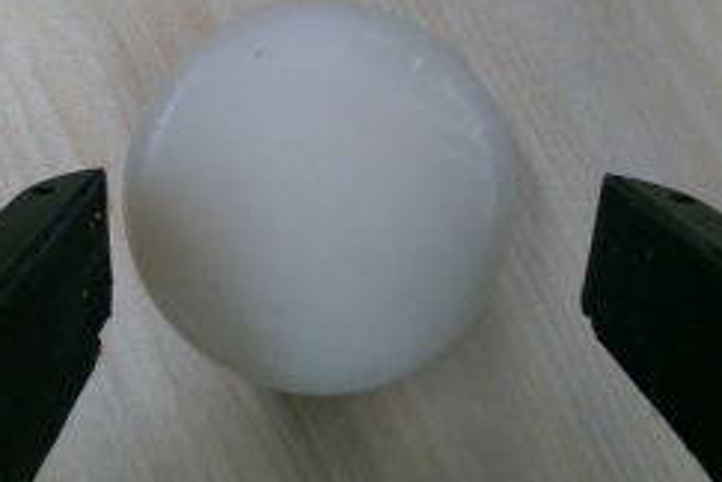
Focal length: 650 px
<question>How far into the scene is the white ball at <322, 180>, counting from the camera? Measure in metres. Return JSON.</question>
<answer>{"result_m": 0.103}</answer>
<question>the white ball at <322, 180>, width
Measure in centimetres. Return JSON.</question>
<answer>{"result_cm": 6.3}</answer>
